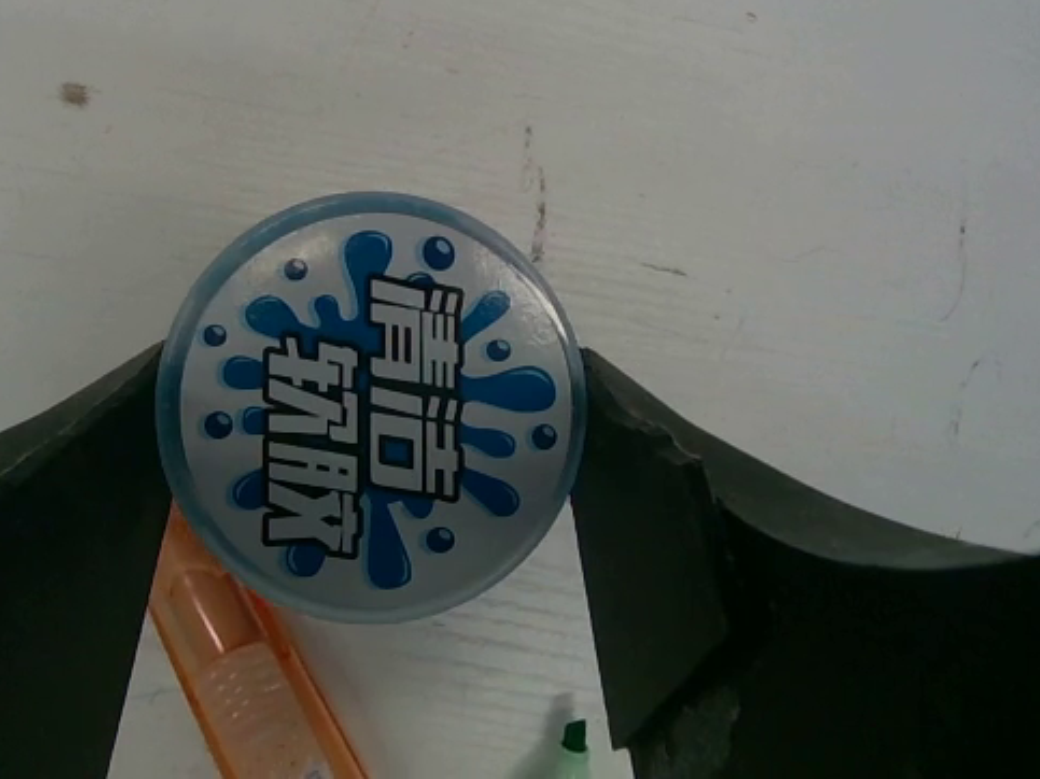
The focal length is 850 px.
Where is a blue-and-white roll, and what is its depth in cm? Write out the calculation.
Pixel: (369, 328)
Endpoints: (156, 407), (584, 407)
Size in pixels = 584 − 156 = 428 px
Real size ≈ 6.1 cm
Depth = focal length × real size ÷ size in pixels = 850 × 6.1 ÷ 428 = 12.1 cm
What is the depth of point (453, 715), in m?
0.194
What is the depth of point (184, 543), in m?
0.181
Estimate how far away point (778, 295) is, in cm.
20.3
